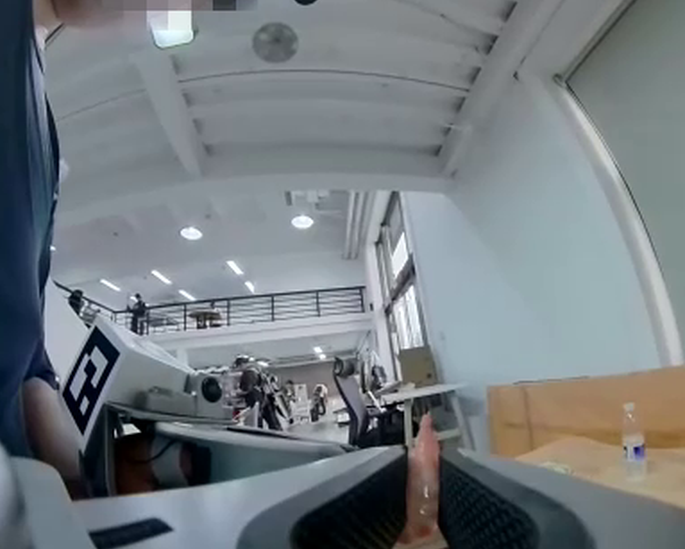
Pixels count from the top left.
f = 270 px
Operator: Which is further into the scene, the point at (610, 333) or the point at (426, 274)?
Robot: The point at (426, 274)
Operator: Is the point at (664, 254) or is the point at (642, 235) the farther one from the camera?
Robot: The point at (642, 235)
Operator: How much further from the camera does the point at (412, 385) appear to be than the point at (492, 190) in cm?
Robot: Approx. 91.5 cm
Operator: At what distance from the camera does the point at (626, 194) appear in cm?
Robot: Approx. 77.1 cm
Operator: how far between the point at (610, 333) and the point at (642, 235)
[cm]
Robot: Approx. 47.0 cm
